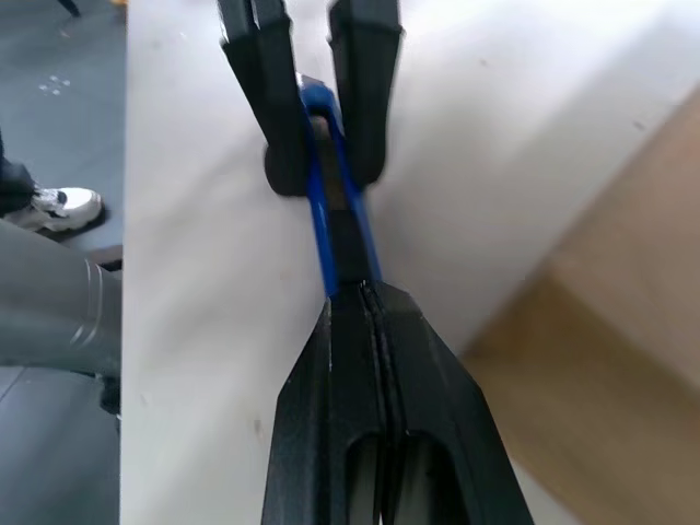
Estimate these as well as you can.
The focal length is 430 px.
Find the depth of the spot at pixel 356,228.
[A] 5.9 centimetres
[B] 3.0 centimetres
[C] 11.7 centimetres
C
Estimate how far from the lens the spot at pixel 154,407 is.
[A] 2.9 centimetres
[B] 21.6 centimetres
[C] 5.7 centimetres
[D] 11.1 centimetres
D
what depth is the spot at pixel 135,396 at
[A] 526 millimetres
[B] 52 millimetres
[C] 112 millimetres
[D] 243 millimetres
C
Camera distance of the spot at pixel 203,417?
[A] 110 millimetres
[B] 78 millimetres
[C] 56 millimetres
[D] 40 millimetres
A
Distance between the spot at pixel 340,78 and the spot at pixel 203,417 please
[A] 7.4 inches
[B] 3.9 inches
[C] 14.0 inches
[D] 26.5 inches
B
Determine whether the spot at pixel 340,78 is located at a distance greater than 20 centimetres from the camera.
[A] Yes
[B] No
B
